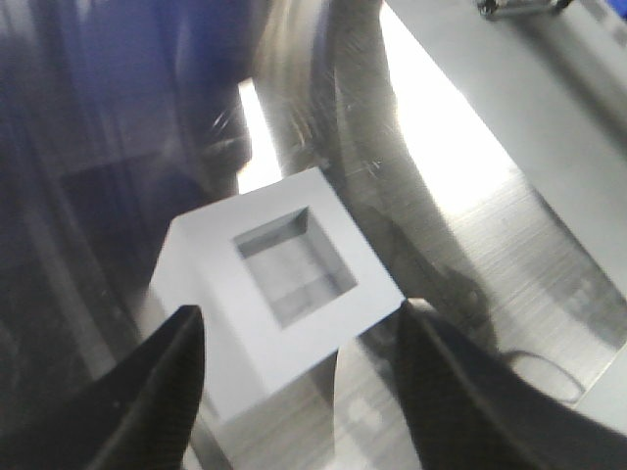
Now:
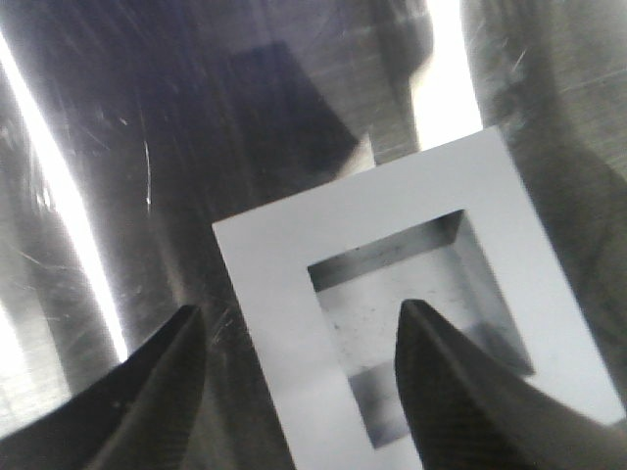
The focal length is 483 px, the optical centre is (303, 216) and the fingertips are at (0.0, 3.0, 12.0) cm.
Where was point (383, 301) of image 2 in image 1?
[273, 264]
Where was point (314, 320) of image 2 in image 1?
[241, 268]
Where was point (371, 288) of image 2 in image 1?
[266, 258]
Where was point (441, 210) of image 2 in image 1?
[296, 208]
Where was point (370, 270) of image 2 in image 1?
[264, 249]
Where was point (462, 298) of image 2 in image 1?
[315, 261]
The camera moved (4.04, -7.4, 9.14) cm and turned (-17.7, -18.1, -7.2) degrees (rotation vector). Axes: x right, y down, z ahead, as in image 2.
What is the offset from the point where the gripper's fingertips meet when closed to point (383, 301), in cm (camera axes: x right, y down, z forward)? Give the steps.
Same point in image 1: (273, 264)
Lens distortion: small
With the camera's turn undone = (273, 264) rotated by (17.7, 18.1, 7.2) degrees = (434, 117)
Disparity in y = 117 − 301 = -184 px
Pixels from centre = 117 − 216 = -99 px
Depth = (focal length × move down − pixels from centre × move ahead) / disparity = (483 × (-7.4) − (-99) × 9.14) / (-184) = (-3574.2 − (-904.86)) / (-184) = -2669.34 / (-184) = 14.5 cm
Right of the camera = (x − centre x) × depth / focal length = (383 − 303) × 14.5 / 483 = 2.4 cm
Down from the camera = (y − centre y) × depth / focal length = (301 − 216) × 14.5 / 483 = 2.6 cm
From the fingertips = (right, down, depth) − fingertips = (2.4, 2.6, 14.5) − (0.0, 3.0, 12.0) = (2.4, -0.4, 2.5) cm
Between the fingers? no
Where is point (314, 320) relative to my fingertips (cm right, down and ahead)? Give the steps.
Same point in image 1: (241, 268)
Lens distortion: small
With the camera's turn undone = (241, 268) rotated by (17.7, 18.1, 7.2) degrees = (400, 118)
Disparity in y = 118 − 320 = -202 px
Pixels from centre = 118 − 216 = -98 px
Depth = (focal length × move down − pixels from centre × move ahead) / disparity = (483 × (-7.4) − (-98) × 9.14) / (-202) = (-3574.2 − (-895.72)) / (-202) = -2678.48 / (-202) = 13.3 cm
Right of the camera = (x − centre x) × depth / focal length = (314 − 303) × 13.3 / 483 = 0.3 cm
Down from the camera = (y − centre y) × depth / focal length = (320 − 216) × 13.3 / 483 = 2.9 cm
From the fingertips = (right, down, depth) − fingertips = (0.3, 2.9, 13.3) − (0.0, 3.0, 12.0) = (0.3, -0.1, 1.3) cm
Between the fingers? maybe
